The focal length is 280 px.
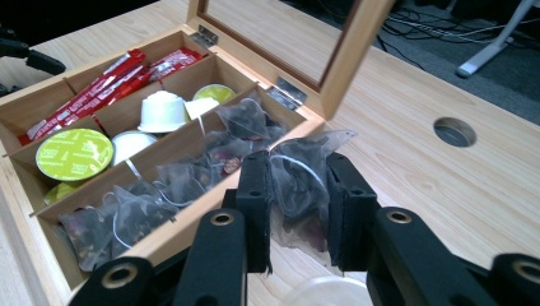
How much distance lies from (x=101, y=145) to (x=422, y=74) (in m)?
0.419

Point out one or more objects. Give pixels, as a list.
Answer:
- tea bag (299, 185)

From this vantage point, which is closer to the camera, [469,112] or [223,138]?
[223,138]

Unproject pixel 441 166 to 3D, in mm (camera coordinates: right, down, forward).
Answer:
(191, 15, 307)

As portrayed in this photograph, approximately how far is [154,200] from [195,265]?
0.168m

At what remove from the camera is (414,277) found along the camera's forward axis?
0.164ft

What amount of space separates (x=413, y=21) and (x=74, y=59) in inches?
75.36

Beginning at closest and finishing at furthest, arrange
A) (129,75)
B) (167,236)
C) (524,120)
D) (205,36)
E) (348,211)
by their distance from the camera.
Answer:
(348,211)
(167,236)
(129,75)
(205,36)
(524,120)

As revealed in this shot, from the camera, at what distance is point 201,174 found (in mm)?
242

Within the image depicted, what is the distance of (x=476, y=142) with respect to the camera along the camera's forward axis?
0.328 m

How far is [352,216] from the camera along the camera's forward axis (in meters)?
0.075

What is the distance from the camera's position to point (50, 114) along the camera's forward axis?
285 millimetres

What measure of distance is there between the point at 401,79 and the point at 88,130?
391 millimetres

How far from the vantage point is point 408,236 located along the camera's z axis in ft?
0.200

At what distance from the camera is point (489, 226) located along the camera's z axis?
10.43 inches

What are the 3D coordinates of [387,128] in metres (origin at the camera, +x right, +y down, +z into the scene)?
(0.146, -0.030, 0.340)

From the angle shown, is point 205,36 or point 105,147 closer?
point 105,147

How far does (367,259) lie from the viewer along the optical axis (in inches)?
3.01
